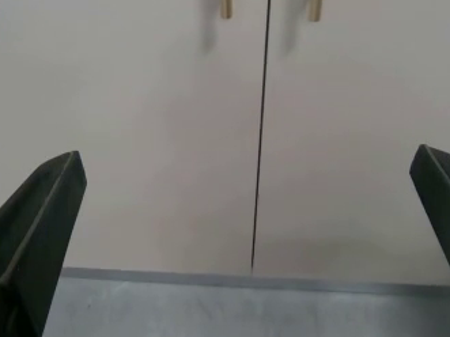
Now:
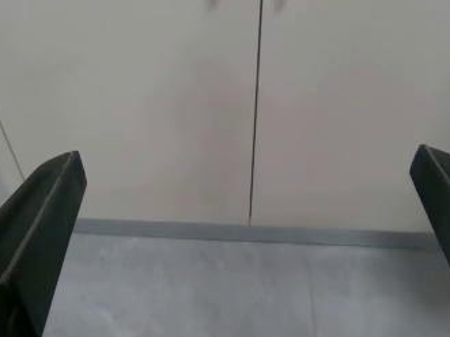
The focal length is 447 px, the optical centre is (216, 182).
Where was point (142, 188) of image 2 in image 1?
[129, 239]
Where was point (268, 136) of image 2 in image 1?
[273, 188]
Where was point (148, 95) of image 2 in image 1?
[134, 144]
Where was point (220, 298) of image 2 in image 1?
out of view
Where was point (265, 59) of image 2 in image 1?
[271, 106]
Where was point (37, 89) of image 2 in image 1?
[4, 136]
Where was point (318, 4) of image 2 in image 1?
[336, 46]
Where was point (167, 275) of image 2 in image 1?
[160, 327]
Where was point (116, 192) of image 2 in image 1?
[101, 243]
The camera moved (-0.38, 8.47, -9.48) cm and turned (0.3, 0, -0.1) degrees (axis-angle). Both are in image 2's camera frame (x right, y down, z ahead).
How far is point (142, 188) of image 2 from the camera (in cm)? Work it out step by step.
Same point in image 1: (129, 239)
Lens distortion: small
Without the rotation = (129, 239) rotated by (-0.3, 0, 0.1) degrees = (129, 241)
Shift in y = 241 − 188 = 53 px
Pixels from centre = 241 − 182 = 59 px
Depth = (focal length × move down − pixels from centre × move ahead) ÷ shift = (447 × 8.47 − 59 × (-9.48)) ÷ 53 = (3786.09 − (-559.32)) ÷ 53 = 4345.41 ÷ 53 = 82.0 cm
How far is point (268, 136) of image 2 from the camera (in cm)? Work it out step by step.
Same point in image 1: (273, 188)
Lens distortion: small
Without the rotation = (273, 188) rotated by (-0.3, 0, 0.1) degrees = (273, 190)
Shift in y = 190 − 136 = 54 px
Pixels from centre = 190 − 182 = 8 px
Depth = (focal length × move down − pixels from centre × move ahead) ÷ shift = (447 × 8.47 − 8 × (-9.48)) ÷ 54 = (3786.09 − (-75.84)) ÷ 54 = 3861.93 ÷ 54 = 71.5 cm
